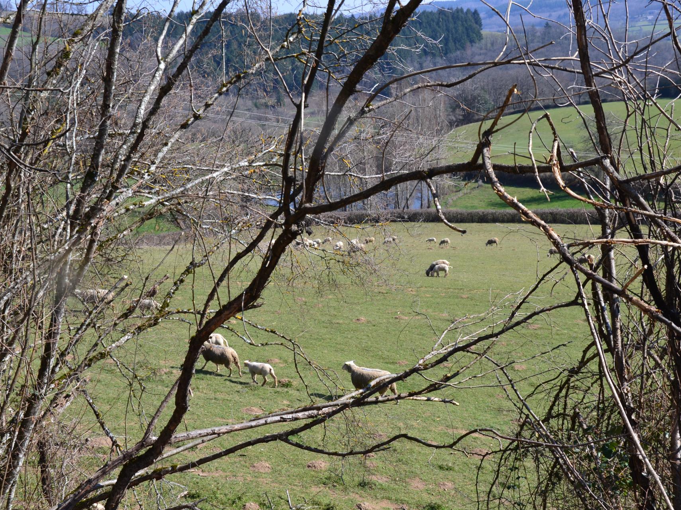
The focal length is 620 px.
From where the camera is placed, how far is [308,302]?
22789 millimetres

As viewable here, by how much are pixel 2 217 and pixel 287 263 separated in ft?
13.2

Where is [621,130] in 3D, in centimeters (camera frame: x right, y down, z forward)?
(113, -50, 246)

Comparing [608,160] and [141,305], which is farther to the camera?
[141,305]

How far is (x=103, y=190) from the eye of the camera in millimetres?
5072

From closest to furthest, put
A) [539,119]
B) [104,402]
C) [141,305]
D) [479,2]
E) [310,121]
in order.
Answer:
[539,119] → [479,2] → [310,121] → [141,305] → [104,402]

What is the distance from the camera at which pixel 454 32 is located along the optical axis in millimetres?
41067

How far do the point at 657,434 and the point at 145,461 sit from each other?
275 cm

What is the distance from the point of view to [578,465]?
10.5ft

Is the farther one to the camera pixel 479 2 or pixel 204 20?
pixel 204 20

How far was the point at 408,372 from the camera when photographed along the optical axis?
339 cm

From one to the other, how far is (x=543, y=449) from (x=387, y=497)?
23.9 feet

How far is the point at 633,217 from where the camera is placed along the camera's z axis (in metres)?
1.65

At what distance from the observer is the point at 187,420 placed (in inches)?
476

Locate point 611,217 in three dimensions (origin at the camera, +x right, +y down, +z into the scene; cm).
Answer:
(145, -20, 327)

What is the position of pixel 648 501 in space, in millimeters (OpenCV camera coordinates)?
(1163, 933, 2317)

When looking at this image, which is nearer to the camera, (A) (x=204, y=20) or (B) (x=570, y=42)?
(B) (x=570, y=42)

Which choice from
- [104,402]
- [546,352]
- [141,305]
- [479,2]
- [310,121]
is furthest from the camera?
[104,402]

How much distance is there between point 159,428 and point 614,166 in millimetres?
10649

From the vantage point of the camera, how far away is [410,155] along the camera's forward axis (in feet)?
19.2

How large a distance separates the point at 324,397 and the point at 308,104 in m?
10.4

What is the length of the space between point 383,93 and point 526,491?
6250mm

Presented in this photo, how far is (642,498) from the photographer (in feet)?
7.95
